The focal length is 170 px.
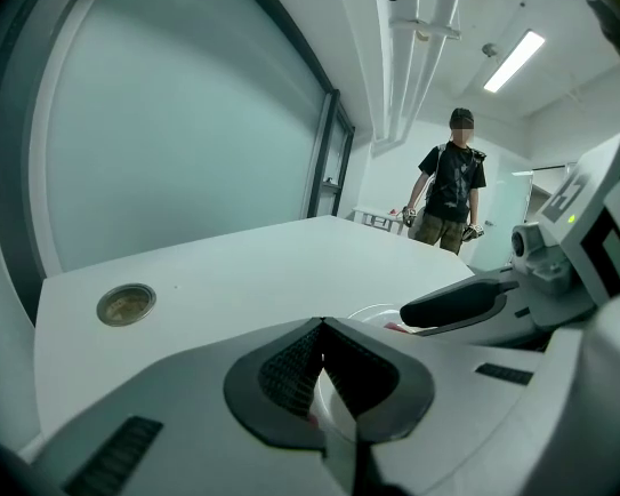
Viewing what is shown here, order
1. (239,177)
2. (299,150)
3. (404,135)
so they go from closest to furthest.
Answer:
(239,177), (299,150), (404,135)

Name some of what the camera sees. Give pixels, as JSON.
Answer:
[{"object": "plate", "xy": [373, 314]}]

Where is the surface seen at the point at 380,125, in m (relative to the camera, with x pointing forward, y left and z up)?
(2.088, -1.037, 1.830)

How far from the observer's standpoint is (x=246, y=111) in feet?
2.14

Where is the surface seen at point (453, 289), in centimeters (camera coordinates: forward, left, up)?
(12.1, -12.4, -3.8)

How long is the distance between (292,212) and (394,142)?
2.66m

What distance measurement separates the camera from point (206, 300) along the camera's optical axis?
0.18m

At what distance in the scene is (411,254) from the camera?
0.51 m

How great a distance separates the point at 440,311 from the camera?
128mm

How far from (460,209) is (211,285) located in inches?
63.28

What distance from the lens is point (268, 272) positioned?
0.27 m

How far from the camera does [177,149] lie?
1.547 ft

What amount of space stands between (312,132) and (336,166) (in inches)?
36.26

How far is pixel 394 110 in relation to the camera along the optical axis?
1562 mm

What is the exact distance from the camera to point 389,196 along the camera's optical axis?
9.656 feet

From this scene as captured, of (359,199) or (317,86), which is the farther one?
(359,199)

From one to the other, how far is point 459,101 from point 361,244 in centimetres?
400.7

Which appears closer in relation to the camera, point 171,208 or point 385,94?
point 171,208
